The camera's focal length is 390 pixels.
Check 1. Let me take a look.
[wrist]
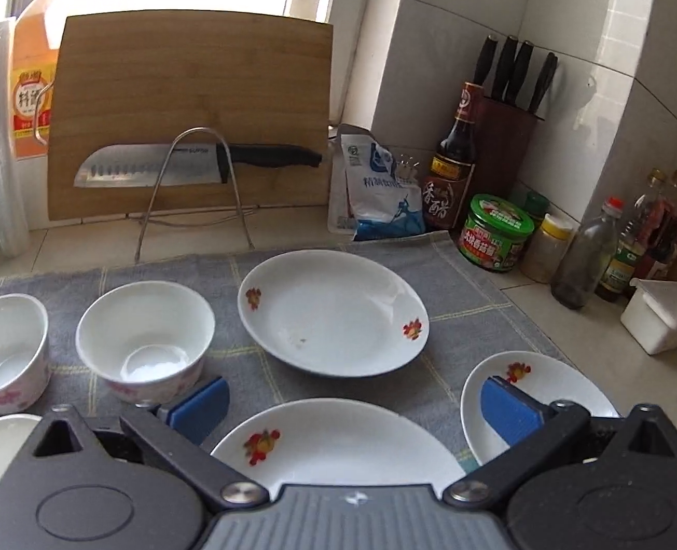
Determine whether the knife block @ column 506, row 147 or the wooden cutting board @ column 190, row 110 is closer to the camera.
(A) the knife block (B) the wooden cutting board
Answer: B
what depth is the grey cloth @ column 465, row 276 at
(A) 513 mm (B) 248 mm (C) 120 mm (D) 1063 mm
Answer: A
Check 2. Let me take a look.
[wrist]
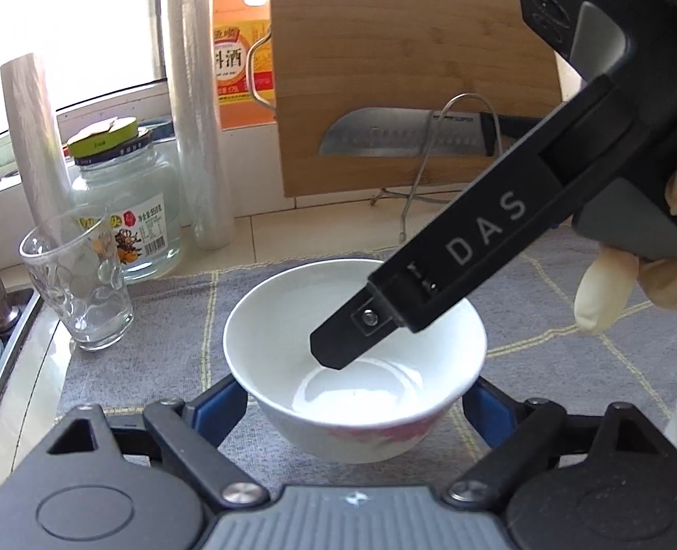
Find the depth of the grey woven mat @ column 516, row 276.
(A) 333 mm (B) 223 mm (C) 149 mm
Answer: A
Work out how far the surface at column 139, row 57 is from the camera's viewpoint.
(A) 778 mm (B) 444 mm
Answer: B
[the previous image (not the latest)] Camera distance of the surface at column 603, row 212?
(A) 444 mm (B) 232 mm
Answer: A
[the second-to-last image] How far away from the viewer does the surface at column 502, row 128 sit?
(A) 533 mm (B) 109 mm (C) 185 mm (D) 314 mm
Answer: A
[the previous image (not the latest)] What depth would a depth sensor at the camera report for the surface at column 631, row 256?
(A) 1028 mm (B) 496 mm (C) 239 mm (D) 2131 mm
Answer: B
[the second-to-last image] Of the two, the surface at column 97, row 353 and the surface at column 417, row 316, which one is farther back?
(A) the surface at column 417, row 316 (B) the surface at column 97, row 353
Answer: A
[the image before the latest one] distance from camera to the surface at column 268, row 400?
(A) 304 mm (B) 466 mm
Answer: A
